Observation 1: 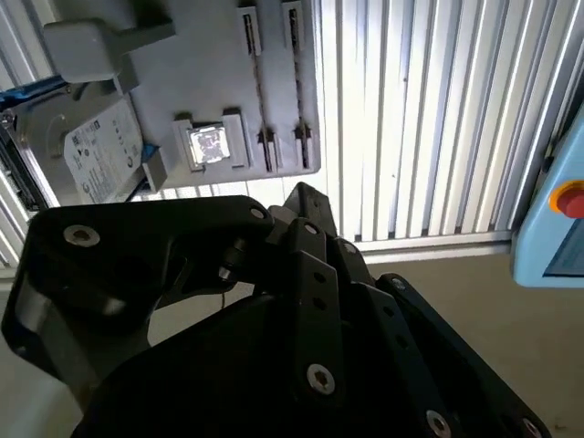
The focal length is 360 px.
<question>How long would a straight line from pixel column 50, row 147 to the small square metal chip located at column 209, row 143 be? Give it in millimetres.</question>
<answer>146 mm</answer>
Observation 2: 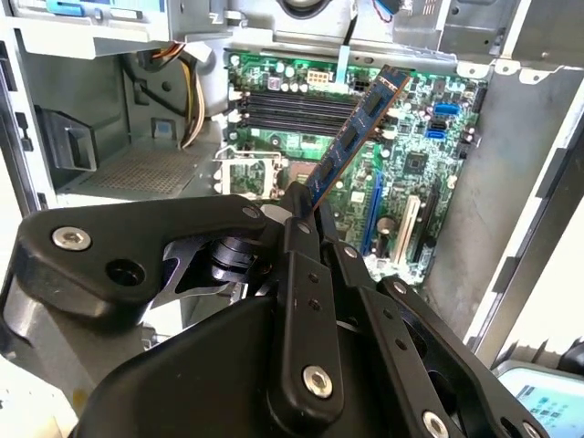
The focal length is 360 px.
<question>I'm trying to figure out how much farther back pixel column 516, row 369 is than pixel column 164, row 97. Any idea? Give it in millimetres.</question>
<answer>129 mm</answer>
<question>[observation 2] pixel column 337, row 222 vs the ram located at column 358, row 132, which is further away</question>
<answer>pixel column 337, row 222</answer>
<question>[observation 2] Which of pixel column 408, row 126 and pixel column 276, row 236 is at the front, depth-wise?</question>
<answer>pixel column 276, row 236</answer>
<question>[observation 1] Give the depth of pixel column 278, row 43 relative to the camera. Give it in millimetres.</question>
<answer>308 mm</answer>
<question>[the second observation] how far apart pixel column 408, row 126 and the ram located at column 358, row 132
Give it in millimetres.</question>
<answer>244 mm</answer>
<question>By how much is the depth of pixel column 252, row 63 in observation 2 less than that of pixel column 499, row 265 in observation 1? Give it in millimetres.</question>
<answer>134 mm</answer>
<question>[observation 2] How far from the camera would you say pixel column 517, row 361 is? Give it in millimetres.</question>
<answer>502 mm</answer>
